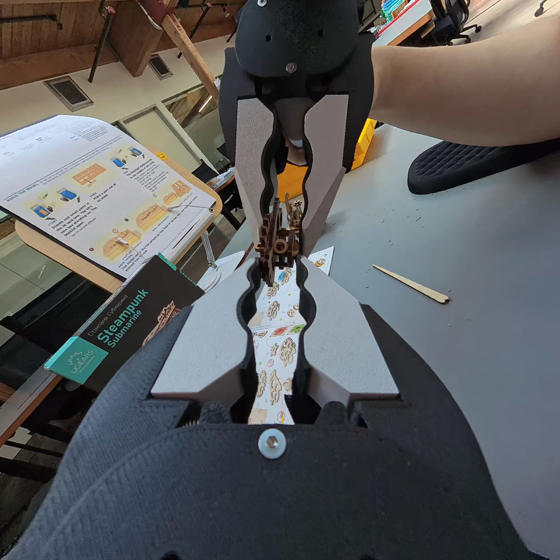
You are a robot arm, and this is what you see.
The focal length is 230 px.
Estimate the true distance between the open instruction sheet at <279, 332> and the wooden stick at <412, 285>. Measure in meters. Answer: 0.172 meters
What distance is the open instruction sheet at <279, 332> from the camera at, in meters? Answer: 0.319 meters
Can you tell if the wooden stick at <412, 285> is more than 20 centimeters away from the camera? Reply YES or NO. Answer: YES
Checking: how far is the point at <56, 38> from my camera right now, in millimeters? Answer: 3334 millimeters
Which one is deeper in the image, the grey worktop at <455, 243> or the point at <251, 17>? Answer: the grey worktop at <455, 243>
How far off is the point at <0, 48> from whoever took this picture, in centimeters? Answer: 291.9 centimeters
